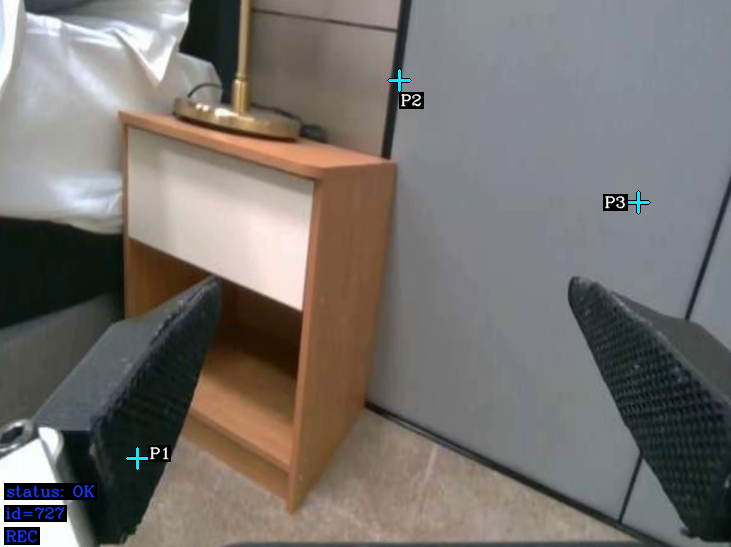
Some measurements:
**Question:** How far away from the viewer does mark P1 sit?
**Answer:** I'd estimate 81 millimetres.

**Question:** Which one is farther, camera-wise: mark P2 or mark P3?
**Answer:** Mark P2 is the farther one.

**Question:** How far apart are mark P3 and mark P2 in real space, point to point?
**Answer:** About 457 millimetres.

